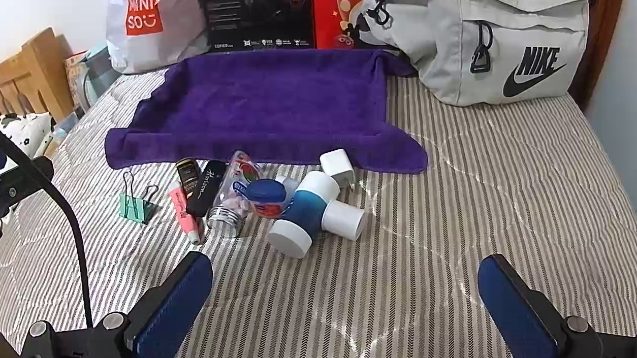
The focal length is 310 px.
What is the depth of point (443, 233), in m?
0.274
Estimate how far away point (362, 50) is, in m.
0.450
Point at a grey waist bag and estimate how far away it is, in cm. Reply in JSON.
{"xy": [482, 38], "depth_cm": 33.6}
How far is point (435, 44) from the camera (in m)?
0.376
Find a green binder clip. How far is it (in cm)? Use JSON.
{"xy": [136, 205], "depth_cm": 28.2}
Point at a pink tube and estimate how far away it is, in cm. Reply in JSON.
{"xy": [180, 207], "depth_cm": 28.4}
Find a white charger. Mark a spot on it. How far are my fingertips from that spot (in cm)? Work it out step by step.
Where the fingertips would meet: pixel (348, 250), depth ≈ 12.9 cm
White charger: pixel (337, 165), depth ≈ 30.2 cm
Forward = object depth − fingertip depth = 30.2 − 12.9 = 17.3 cm
Right of the fingertips ≈ -0.9 cm
Down from the fingertips ≈ -3.6 cm
Total distance = √(forward² + right² + down²) = √(17.3² + (-0.9)² + (-3.6)²) = 17.7 cm
